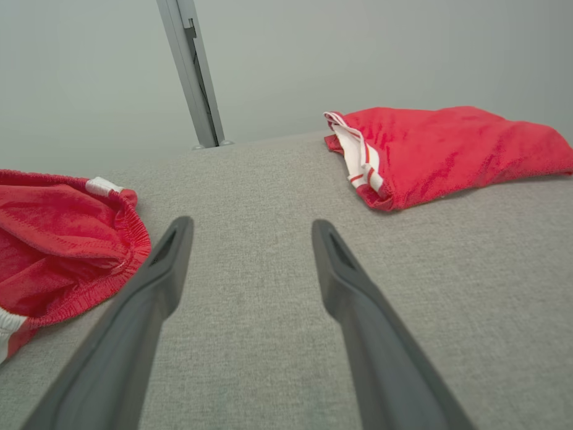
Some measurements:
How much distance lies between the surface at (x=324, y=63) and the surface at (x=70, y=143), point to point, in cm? Approximately 61.2 centimeters.
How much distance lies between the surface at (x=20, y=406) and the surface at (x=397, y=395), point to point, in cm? Approximately 21.9 centimeters.
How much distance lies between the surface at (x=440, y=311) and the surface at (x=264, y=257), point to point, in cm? Approximately 11.9 centimeters.
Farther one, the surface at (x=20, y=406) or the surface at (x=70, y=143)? I think the surface at (x=70, y=143).
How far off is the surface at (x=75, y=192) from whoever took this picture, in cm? Around 22.1 centimeters.
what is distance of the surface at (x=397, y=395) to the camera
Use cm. 6.1 centimeters.
